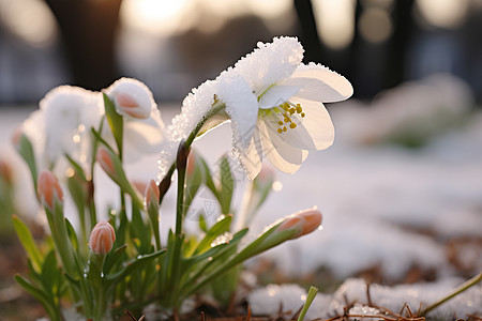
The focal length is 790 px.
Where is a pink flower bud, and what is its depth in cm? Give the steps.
Position in the image: (132, 98)
Edge pixels: (111, 85), (151, 110)
Apparent size = √((151 − 111)² + (110 − 85)²) = 47 px
Physical size ≈ 1.8 cm
Distance from the camera = focal length × physical size ÷ apparent size = 790 × 1.8 ÷ 47 = 30.3 cm
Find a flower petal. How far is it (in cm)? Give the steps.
Position in the image: (239, 106)
Edge pixels: (230, 70), (247, 144)
Apparent size = √((247 − 230)² + (144 − 70)²) = 76 px
Physical size ≈ 2.6 cm
Distance from the camera = focal length × physical size ÷ apparent size = 790 × 2.6 ÷ 76 = 27.0 cm
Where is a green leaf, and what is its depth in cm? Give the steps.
Position in the image: (114, 122)
Edge pixels: (104, 93), (121, 154)
Apparent size = √((121 − 104)² + (154 − 93)²) = 63 px
Physical size ≈ 2.5 cm
Distance from the camera = focal length × physical size ÷ apparent size = 790 × 2.5 ÷ 63 = 31.3 cm
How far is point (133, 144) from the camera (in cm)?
34.1
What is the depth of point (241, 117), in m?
0.262
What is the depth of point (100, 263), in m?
0.292
